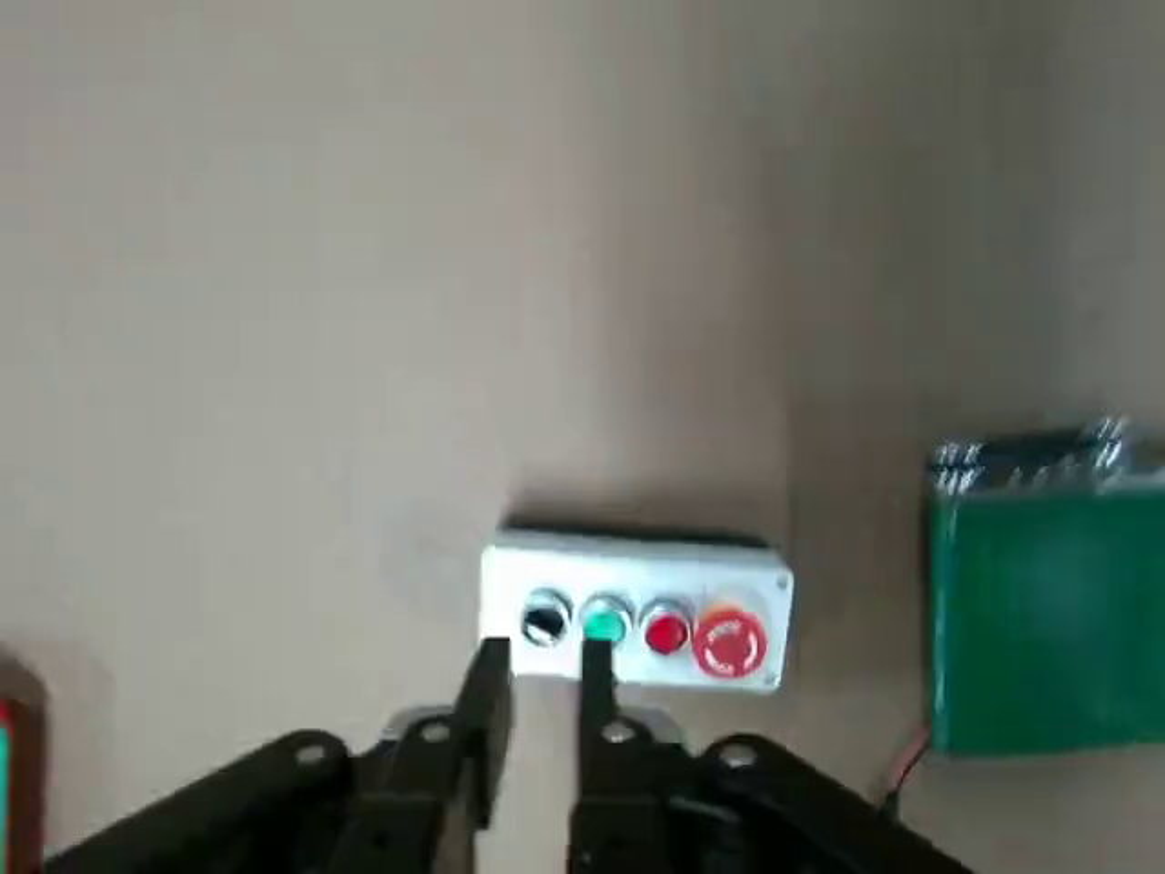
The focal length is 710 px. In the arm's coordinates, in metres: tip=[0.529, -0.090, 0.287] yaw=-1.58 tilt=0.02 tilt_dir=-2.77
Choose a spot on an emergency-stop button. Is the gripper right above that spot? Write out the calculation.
Emergency-stop button: pixel (730, 641)
Going straight down, the gripper lands at: (577, 462)
Gap right in the picture ≈ 0.082 m
Gap up in the picture ≈ -0.081 m
Picture right, in the arm's axes = (cos(yaw), sin(yaw)) = (cos(-1.58), sin(-1.58)) = (-0.009, -1.000)
Picture up, in the arm's axes = (-sin(yaw), cos(yaw)) = (1.000, -0.009)
Move = gap right × picture right + gap up × picture up = 0.082 × (-0.009, -1.000) + (-0.081) × (1.000, -0.009) = (-0.082, -0.081) m
New position = tip + move = (0.529, -0.090) + (-0.082, -0.081) = (0.447, -0.171) m
Length of the move = √((-0.082)² + (-0.081)²) = 0.115 m
Lined up (within 0.02 m)? 0.115 ≥ 0.02, so no
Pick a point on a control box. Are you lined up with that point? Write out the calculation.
Control box: pixel (694, 610)
Going straight down, the gripper lands at: (577, 462)
Gap right in the picture ≈ 0.065 m
Gap up in the picture ≈ -0.071 m
Picture right, in the arm's axes = (cos(yaw), sin(yaw)) = (cos(-1.58), sin(-1.58)) = (-0.009, -1.000)
Picture up, in the arm's axes = (-sin(yaw), cos(yaw)) = (1.000, -0.009)
Move = gap right × picture right + gap up × picture up = 0.065 × (-0.009, -1.000) + (-0.071) × (1.000, -0.009) = (-0.072, -0.064) m
New position = tip + move = (0.529, -0.090) + (-0.072, -0.064) = (0.457, -0.154) m
Length of the move = √((-0.072)² + (-0.064)²) = 0.096 m
Lined up (within 0.02 m)? 0.096 ≥ 0.02, so no
